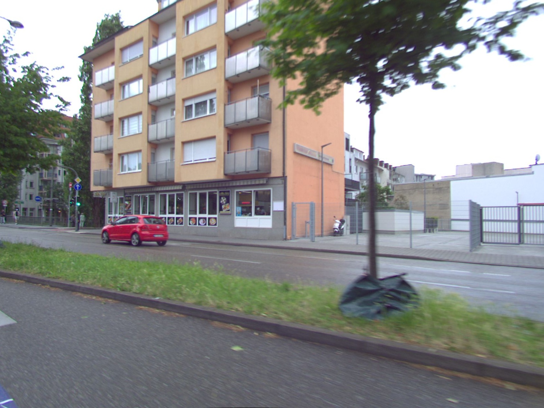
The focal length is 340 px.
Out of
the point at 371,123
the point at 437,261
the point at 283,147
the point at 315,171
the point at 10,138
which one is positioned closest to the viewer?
the point at 371,123

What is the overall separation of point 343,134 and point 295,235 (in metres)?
11.3

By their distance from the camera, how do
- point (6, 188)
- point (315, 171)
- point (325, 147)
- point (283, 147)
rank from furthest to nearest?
1. point (6, 188)
2. point (325, 147)
3. point (315, 171)
4. point (283, 147)

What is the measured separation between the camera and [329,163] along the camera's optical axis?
24.7m

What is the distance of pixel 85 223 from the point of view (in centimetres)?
4007

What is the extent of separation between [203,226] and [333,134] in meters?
11.6

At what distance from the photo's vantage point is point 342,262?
11.6 metres

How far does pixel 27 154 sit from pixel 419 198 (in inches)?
2590

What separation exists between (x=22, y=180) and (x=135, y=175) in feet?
163

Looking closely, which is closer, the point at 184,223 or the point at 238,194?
the point at 238,194

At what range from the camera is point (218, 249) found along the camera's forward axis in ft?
51.4

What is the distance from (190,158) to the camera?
22.7m

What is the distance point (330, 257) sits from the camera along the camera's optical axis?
13217mm

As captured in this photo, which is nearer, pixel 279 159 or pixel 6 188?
pixel 279 159

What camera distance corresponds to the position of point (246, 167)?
65.0 feet

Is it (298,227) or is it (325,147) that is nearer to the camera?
(298,227)

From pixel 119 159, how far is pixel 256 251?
58.2 ft

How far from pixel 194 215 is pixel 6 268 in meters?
16.9

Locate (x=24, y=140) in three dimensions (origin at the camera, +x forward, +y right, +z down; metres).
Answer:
(9.96, -7.64, -1.90)

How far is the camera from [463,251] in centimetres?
1511

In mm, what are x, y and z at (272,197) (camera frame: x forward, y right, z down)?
(19993, 11, -375)

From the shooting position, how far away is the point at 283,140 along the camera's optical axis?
19421mm

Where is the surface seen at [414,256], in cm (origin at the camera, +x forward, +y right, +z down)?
(1353, 547, 196)
